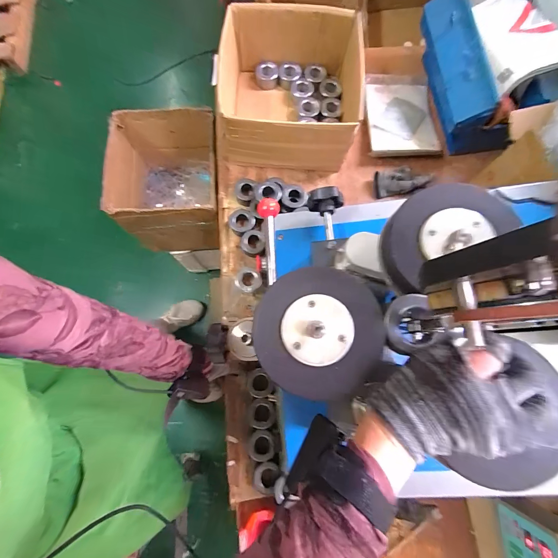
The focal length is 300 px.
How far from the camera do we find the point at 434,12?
0.71m

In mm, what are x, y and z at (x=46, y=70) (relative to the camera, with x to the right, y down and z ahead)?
(-1253, -1127, 1594)

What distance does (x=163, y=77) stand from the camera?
5.679ft

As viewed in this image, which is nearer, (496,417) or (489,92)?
(496,417)

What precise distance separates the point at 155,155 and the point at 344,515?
1104 millimetres

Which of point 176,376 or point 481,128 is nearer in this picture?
point 176,376

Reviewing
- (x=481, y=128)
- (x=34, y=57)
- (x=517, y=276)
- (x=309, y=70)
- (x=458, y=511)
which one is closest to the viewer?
(x=517, y=276)

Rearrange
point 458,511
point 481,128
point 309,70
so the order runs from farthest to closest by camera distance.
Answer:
point 309,70
point 481,128
point 458,511

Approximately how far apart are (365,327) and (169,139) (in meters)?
0.91

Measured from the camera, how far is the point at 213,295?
1309mm

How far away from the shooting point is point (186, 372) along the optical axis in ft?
1.74

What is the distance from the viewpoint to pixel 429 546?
61.3 cm

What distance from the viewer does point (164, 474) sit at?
0.71 metres

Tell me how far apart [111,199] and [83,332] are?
1.957 feet

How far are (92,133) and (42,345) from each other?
5.977ft

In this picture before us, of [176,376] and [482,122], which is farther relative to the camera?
[482,122]

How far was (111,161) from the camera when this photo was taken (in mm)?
815

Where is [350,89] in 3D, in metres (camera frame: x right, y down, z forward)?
(0.197, -0.526, 0.819)

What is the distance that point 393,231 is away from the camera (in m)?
0.31

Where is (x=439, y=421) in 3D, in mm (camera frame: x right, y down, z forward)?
(126, 111, 231)

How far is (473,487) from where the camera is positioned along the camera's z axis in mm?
447

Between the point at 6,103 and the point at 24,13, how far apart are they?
1.729 ft

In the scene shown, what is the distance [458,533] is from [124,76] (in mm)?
2382
